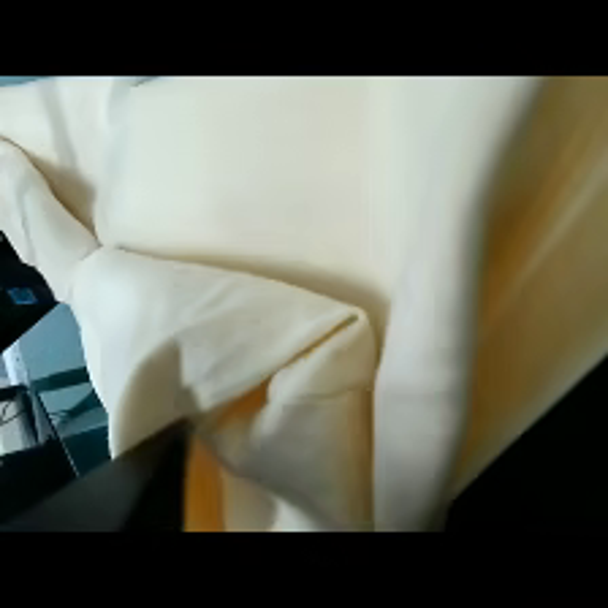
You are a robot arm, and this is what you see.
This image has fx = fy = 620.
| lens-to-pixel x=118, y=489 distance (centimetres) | 12.2 |
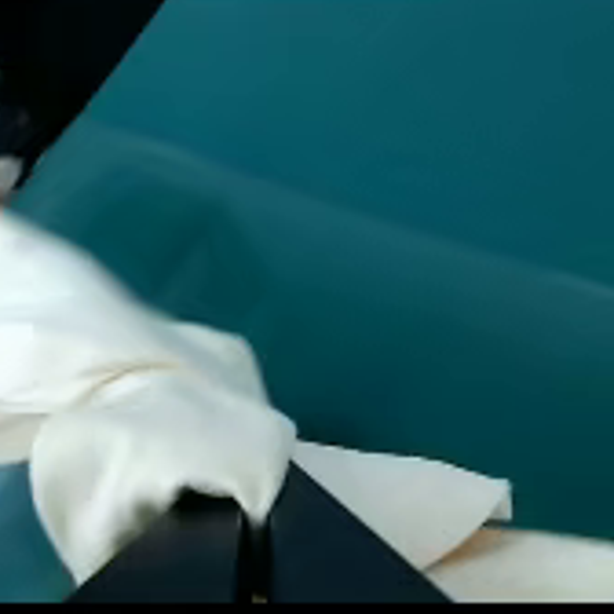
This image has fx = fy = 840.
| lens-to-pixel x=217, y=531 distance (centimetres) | 12.4 |
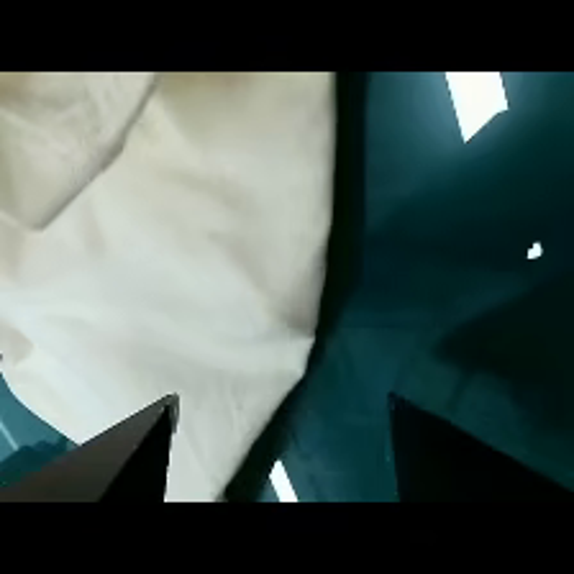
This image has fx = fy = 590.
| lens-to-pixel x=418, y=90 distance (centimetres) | 13.6 |
